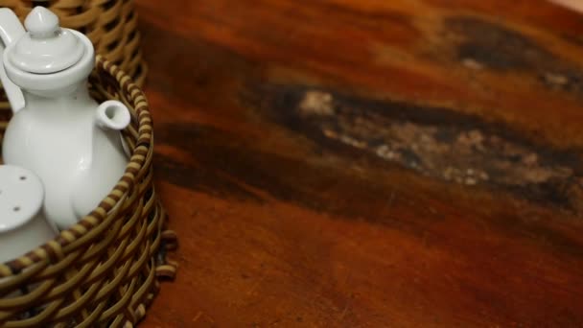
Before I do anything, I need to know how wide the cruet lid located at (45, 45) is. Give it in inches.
About 1.5 inches across.
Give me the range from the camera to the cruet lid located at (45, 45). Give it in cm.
That's 54.8 centimetres.
